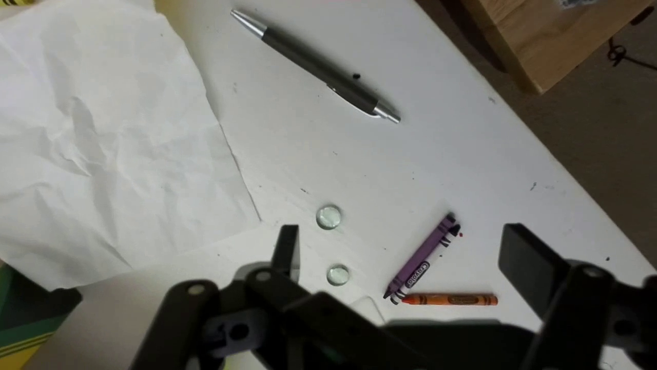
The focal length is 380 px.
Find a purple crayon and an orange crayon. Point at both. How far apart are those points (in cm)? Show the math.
Purple crayon: at (420, 254), depth ≈ 31.8 cm
Orange crayon: at (451, 299), depth ≈ 33.6 cm
Offset across the image ≈ 5.4 cm
Depth offset = 33.6 − 31.8 = 1.8 cm
Distance = √(offset across the image² + depth offset²) = √(5.4² + 1.8²) = 5.7 cm
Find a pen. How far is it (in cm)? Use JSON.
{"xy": [324, 66], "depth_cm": 26.2}
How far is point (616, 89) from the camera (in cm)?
112.1
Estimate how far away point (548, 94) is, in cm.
110.8
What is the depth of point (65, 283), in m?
0.276
